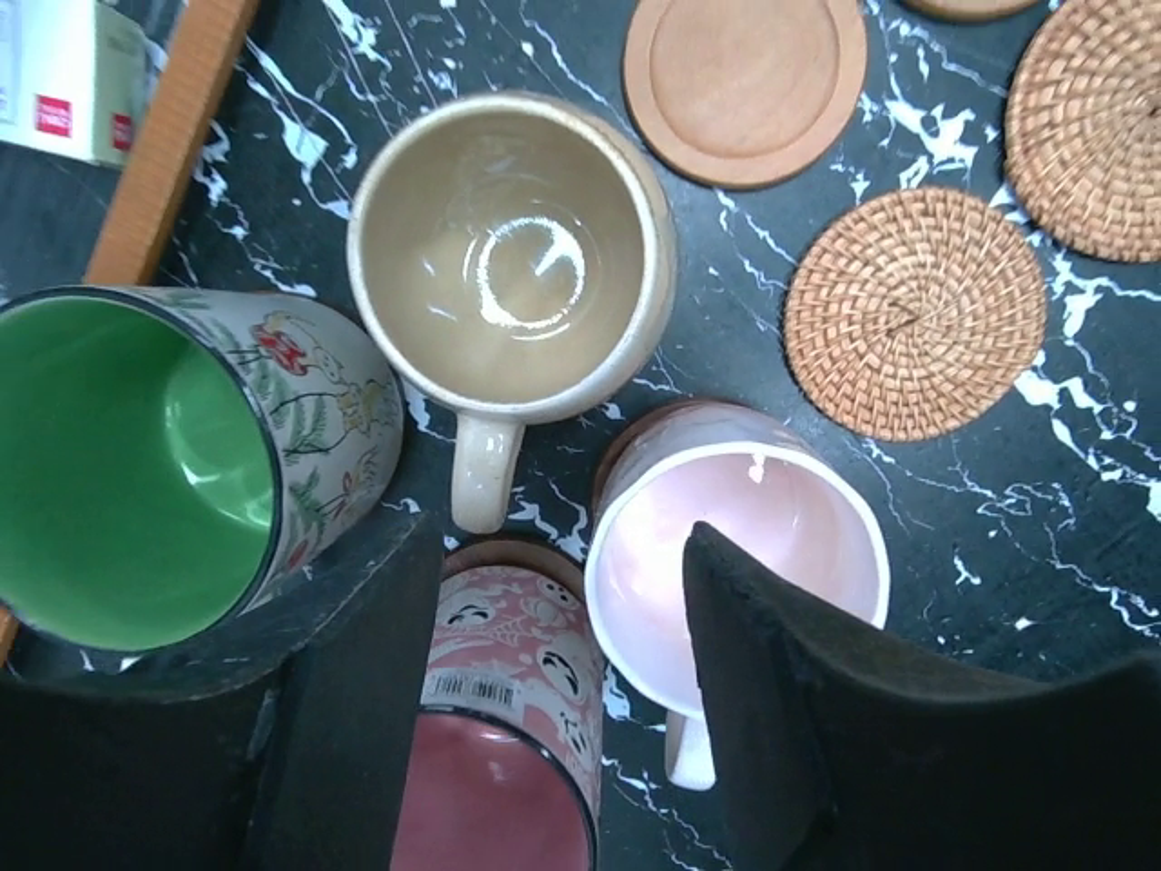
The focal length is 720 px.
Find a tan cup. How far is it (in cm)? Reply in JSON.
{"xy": [514, 262], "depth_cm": 27.5}
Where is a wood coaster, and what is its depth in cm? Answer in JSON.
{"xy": [744, 89], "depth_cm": 26.5}
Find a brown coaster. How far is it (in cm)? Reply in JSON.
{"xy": [917, 307], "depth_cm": 27.4}
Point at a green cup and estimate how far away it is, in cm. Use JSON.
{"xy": [195, 436], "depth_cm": 28.7}
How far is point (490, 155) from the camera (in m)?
0.216
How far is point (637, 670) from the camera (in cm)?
21.6
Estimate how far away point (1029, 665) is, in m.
0.303
